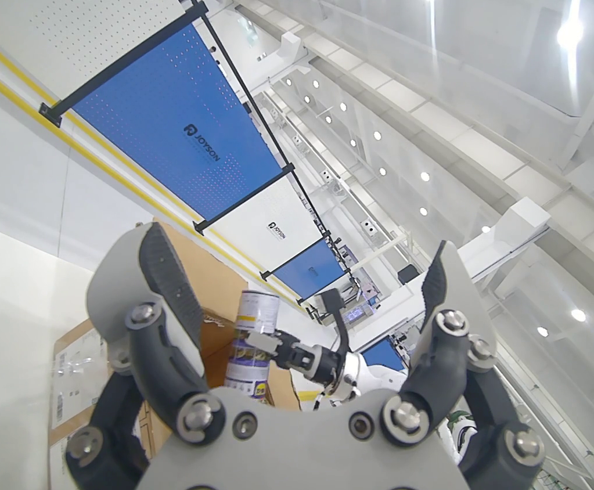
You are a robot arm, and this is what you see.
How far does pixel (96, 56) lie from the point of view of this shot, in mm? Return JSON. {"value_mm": 1555}
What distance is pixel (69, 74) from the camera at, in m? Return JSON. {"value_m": 1.566}
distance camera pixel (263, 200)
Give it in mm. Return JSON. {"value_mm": 2955}
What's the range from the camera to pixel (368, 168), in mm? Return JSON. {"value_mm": 7456}
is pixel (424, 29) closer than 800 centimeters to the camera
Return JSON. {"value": true}
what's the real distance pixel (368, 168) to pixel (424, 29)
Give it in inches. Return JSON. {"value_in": 140.5}
